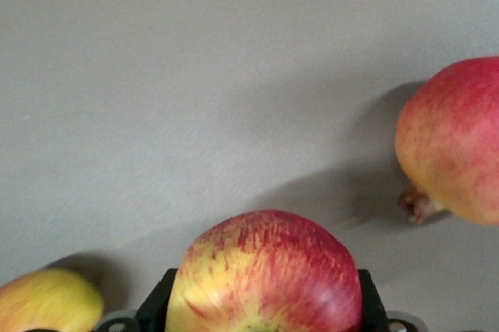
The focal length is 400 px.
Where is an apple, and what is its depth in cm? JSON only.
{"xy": [264, 316], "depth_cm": 11.2}
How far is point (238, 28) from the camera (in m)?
0.221
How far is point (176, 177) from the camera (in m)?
0.224
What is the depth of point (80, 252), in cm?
22.6
